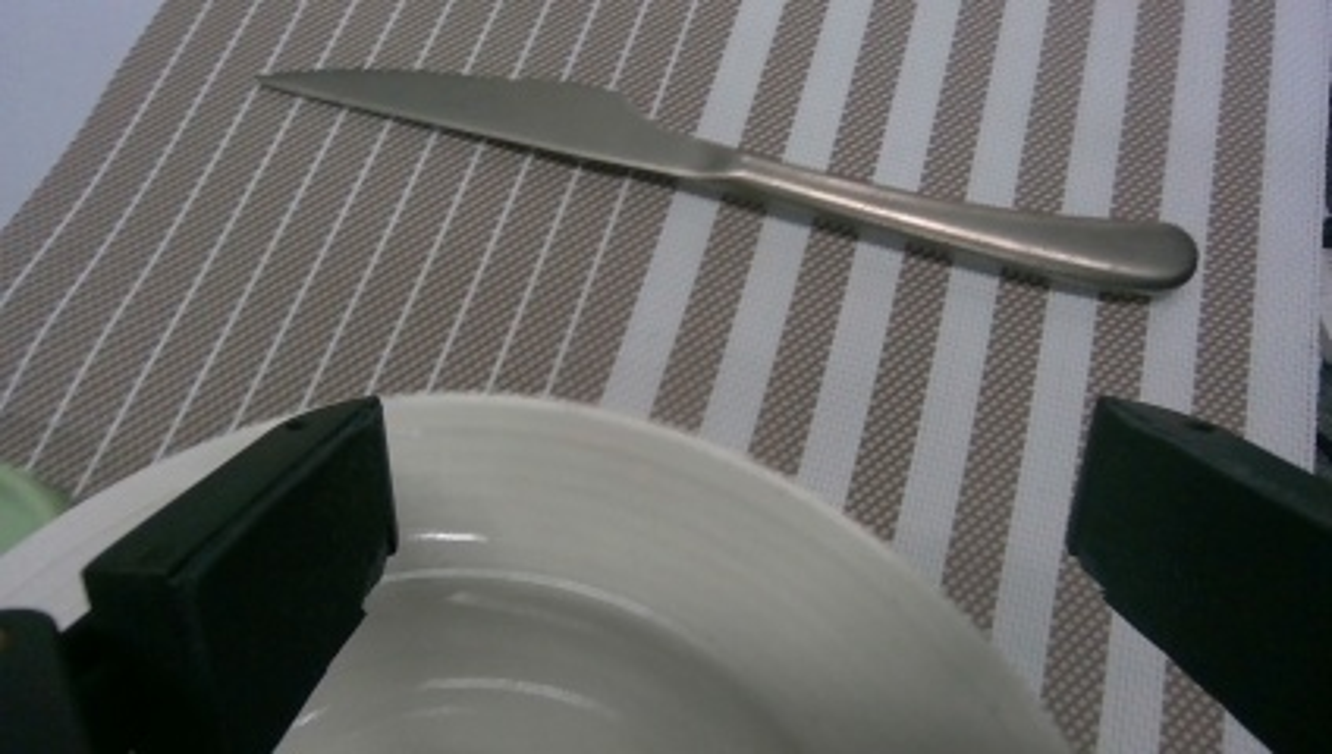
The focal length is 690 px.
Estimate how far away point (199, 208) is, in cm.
16.4
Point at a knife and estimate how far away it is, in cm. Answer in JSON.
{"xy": [755, 174], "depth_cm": 16.1}
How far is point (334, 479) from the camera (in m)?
0.07
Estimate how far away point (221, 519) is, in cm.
6.1
